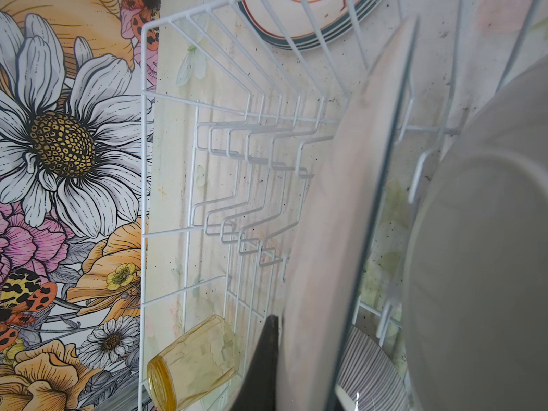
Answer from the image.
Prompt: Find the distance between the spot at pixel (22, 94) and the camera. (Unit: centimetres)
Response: 35.0cm

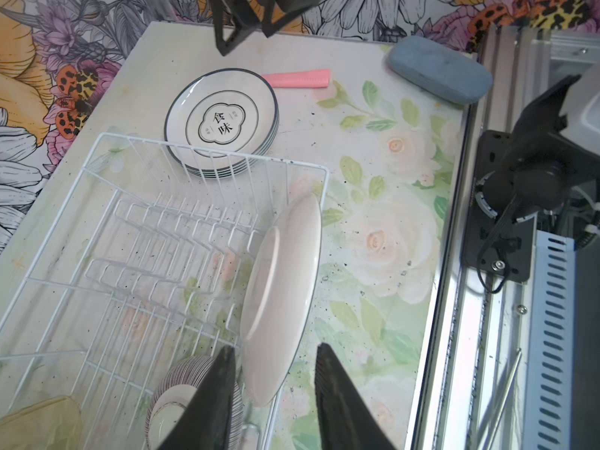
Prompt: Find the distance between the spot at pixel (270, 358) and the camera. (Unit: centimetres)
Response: 18.3cm

